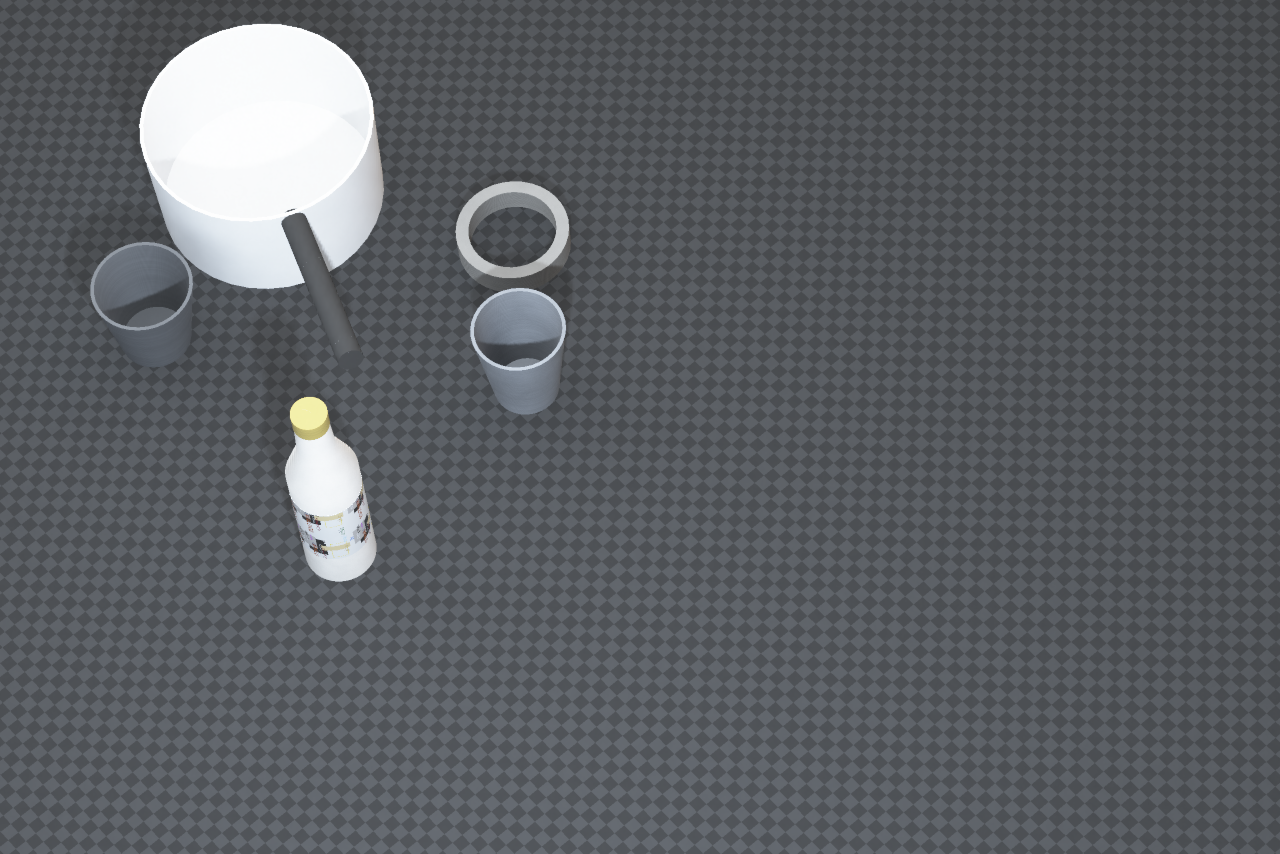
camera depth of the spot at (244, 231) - 12.9 ft
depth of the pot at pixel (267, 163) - 13.4 ft
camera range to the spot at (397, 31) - 13.6 ft
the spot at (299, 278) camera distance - 13.2 ft
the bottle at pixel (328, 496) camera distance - 12.3 ft
